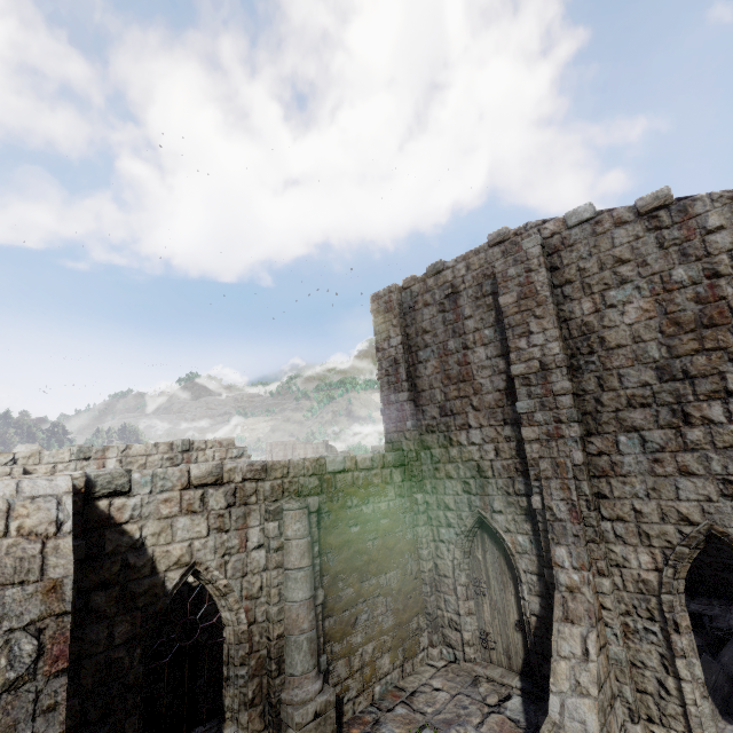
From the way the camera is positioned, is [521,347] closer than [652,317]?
No

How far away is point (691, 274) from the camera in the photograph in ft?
25.2

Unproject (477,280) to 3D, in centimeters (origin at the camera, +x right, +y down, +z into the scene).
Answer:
(341, -267, 1130)

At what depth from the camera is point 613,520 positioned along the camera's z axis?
26.9 feet

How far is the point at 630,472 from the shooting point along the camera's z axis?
26.5 feet

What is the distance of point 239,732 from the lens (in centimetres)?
704

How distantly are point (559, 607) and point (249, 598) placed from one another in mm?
6635

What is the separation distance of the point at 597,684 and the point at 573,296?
26.8 feet

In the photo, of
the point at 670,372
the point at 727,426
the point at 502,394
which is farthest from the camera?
the point at 502,394

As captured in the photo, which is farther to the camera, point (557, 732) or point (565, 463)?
point (565, 463)

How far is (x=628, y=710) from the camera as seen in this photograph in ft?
24.3

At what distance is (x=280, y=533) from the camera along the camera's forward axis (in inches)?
323

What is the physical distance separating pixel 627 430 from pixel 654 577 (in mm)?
3018

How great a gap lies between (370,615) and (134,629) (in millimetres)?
5708

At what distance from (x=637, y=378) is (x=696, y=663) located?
565 centimetres

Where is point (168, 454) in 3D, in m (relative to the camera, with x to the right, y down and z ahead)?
(-5.87, 2.60, 10.89)

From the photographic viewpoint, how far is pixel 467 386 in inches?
440

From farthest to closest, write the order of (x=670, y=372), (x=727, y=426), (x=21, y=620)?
(x=670, y=372), (x=727, y=426), (x=21, y=620)

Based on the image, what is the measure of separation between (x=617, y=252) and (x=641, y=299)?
1.29 metres

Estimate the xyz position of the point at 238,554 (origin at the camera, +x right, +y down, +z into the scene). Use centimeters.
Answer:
(-269, 396, 771)

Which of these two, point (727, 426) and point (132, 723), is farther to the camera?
point (727, 426)

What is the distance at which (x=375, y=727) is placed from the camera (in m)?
8.26

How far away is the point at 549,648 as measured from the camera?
8859mm
